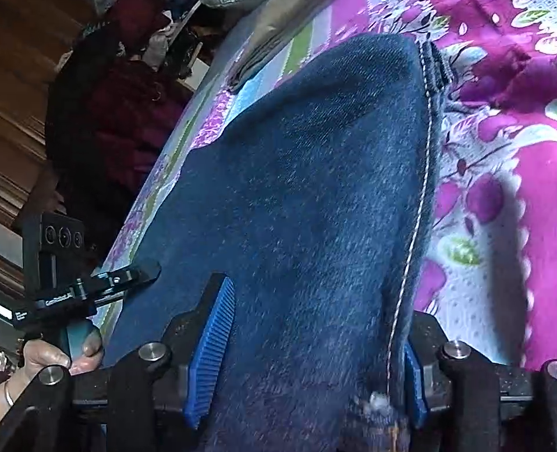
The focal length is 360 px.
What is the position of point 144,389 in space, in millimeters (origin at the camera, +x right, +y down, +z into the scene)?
(-29, 36, 69)

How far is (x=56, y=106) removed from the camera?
4.538 feet

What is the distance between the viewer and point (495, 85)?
12.8cm

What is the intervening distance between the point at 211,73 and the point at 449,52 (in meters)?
1.143

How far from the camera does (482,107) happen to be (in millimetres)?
134

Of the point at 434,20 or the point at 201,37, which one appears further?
the point at 201,37

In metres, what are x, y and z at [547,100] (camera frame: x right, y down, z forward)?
(0.103, -0.046, 0.102)

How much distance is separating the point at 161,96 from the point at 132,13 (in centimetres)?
52.5

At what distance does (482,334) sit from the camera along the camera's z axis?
0.088 m

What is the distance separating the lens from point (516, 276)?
0.081 metres

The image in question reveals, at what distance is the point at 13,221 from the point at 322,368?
2.018m

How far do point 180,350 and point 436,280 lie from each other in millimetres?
83

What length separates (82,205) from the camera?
1.492m

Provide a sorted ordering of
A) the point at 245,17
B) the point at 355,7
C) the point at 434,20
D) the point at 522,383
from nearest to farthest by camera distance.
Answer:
1. the point at 522,383
2. the point at 434,20
3. the point at 355,7
4. the point at 245,17

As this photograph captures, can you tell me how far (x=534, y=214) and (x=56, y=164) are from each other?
1.831 m

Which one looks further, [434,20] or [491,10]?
[434,20]

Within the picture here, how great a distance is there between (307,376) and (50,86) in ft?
6.749

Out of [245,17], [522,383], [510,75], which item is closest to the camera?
[522,383]

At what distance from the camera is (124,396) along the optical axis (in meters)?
0.066

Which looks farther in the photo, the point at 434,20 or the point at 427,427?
the point at 434,20

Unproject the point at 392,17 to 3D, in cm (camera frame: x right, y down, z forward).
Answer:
(9.0, -16.5, 24.0)

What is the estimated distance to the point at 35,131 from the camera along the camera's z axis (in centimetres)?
165.1

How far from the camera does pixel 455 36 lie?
0.166m
